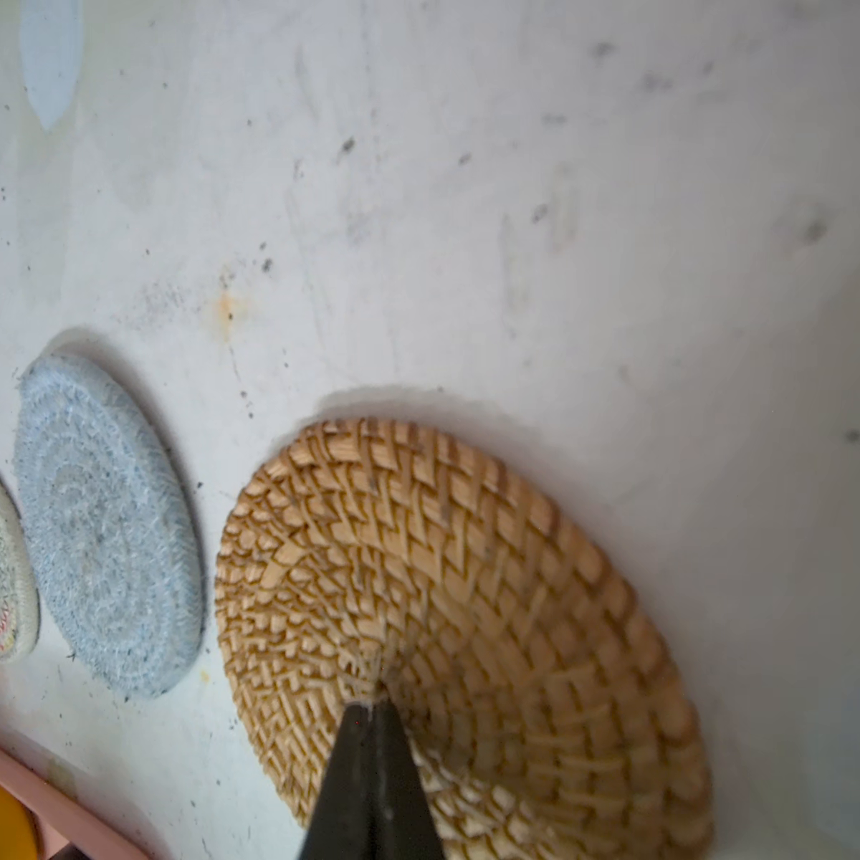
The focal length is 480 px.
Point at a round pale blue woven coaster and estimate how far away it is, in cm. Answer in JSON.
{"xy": [107, 521], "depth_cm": 15.0}
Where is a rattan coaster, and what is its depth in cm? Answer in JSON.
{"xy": [408, 580], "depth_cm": 8.8}
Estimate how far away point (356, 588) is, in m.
0.096
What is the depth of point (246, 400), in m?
0.112
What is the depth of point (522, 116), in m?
0.069
